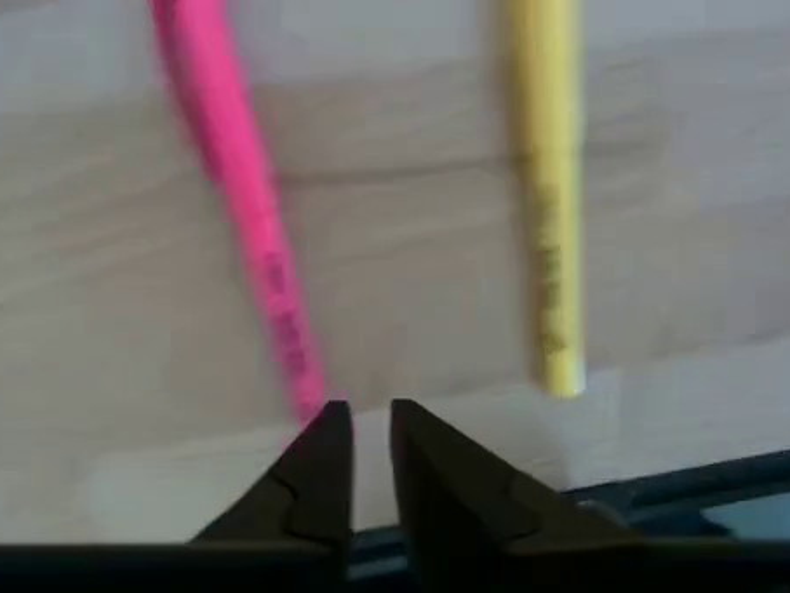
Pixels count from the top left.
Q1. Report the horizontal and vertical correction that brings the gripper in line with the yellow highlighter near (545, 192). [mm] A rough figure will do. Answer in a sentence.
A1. Translate 49 mm to the right and 37 mm up.

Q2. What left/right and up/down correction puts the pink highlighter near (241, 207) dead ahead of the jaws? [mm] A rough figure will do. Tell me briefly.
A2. Approximately 28 mm to the left and 33 mm up.

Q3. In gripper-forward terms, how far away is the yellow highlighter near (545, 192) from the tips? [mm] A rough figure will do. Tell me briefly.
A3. 50 mm in the pointing direction.

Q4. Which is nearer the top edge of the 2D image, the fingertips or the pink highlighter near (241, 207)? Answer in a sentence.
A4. The pink highlighter near (241, 207) is closer to the top edge than the fingertips.

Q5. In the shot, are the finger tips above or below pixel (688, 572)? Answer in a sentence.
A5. In the shot, the finger tips are above pixel (688, 572).

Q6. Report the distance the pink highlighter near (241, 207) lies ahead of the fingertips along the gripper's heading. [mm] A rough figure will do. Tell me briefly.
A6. Approx. 44 mm.

